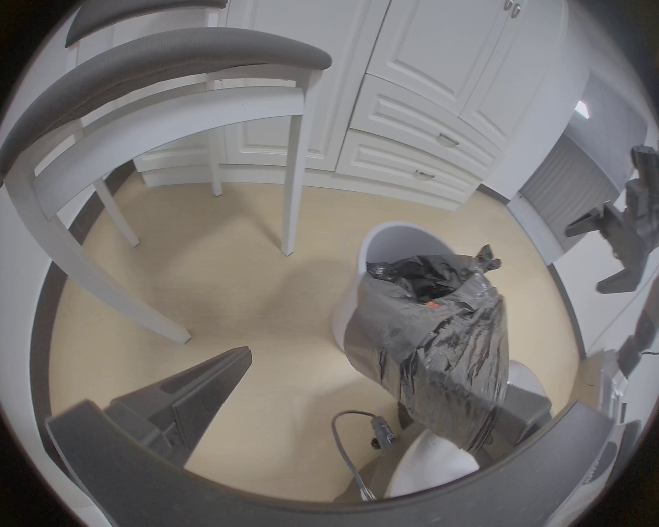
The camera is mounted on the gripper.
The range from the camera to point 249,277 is 42.5cm.
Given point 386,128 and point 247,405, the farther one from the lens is point 386,128.
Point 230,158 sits 52.0cm from the camera.
